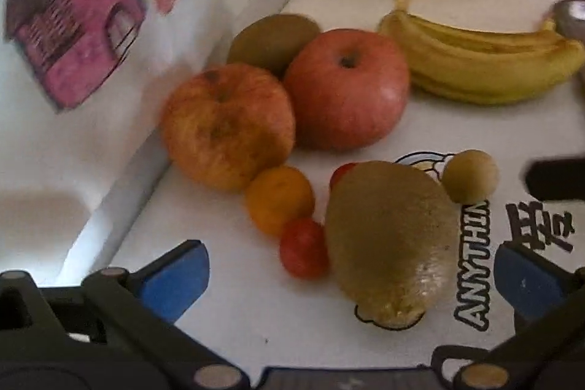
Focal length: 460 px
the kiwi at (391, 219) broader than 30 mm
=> Yes
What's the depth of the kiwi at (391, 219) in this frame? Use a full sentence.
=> The z-distance from the camera to the kiwi at (391, 219) is 17.0 cm.
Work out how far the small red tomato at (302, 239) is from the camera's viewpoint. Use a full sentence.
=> The small red tomato at (302, 239) is at a depth of 19.1 cm.
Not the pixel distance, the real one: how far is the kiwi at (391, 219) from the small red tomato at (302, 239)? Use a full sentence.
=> A straight line from the kiwi at (391, 219) to the small red tomato at (302, 239) would be 4.4 cm long.
